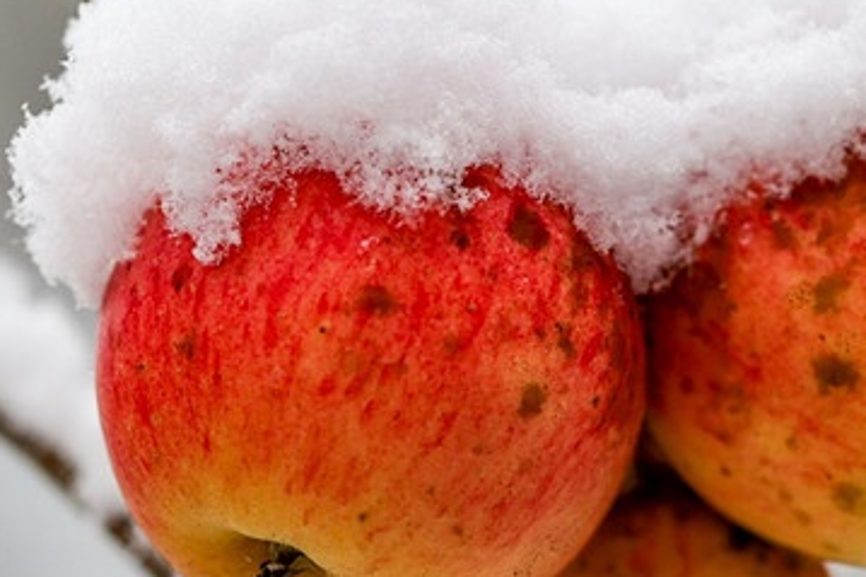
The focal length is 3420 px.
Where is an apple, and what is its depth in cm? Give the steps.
Location: (372, 406)
Endpoints: (107, 430), (642, 382)
Size in pixels = sqrt((642 - 107)**2 + (430 - 382)**2) = 537 px
True size ~ 6.7 cm
Depth = focal length * true size / size in pixels = 3420 * 6.7 / 537 = 42.7 cm
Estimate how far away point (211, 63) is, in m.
0.425
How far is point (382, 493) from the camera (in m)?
0.426
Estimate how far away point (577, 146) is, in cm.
44.4
